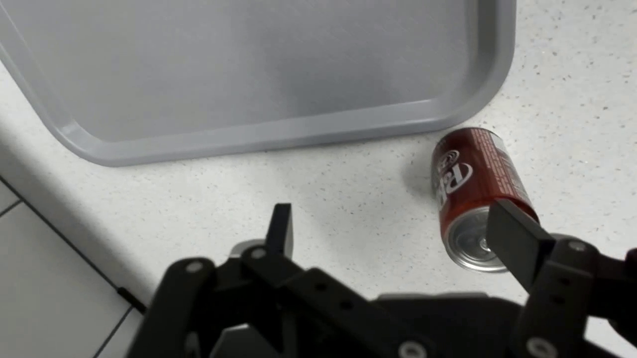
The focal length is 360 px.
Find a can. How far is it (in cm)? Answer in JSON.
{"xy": [474, 174], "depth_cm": 23.3}
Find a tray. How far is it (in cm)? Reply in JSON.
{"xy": [160, 80], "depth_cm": 31.7}
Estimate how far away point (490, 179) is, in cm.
22.5
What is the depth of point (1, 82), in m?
0.35
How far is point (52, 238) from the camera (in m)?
0.46
